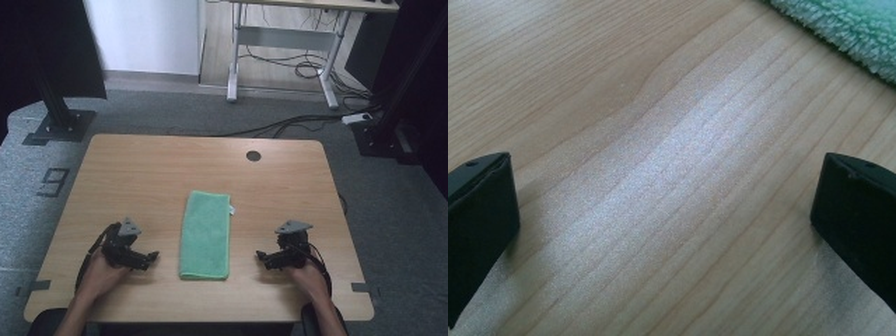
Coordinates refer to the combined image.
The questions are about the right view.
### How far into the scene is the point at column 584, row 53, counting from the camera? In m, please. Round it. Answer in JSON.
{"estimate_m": 0.12}

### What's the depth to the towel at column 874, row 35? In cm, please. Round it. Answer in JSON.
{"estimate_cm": 12}

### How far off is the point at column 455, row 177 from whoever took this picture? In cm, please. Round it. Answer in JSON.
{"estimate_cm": 6}

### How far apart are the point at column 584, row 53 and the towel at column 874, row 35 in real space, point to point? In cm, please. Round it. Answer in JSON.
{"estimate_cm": 11}

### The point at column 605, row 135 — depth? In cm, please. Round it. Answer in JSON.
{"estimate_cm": 11}

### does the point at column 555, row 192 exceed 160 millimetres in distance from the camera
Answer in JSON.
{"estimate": false}

